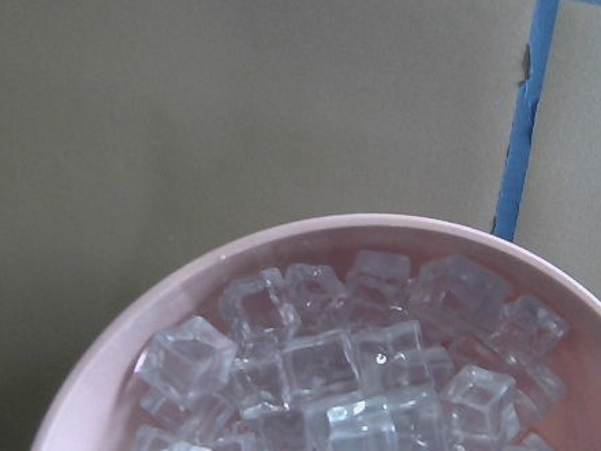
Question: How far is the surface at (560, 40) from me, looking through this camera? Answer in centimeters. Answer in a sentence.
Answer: The surface at (560, 40) sits 27.9 cm from the camera.

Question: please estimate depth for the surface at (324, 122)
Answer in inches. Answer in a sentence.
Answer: The depth of the surface at (324, 122) is 10.9 in.

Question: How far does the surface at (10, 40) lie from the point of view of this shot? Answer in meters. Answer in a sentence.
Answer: From the lens, the surface at (10, 40) is about 0.274 m away.

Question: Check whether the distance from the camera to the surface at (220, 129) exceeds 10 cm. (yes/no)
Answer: yes

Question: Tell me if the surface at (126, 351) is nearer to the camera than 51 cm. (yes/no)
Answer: yes

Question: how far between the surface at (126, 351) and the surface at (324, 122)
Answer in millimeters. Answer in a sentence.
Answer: The distance from the surface at (126, 351) to the surface at (324, 122) is 131 mm.

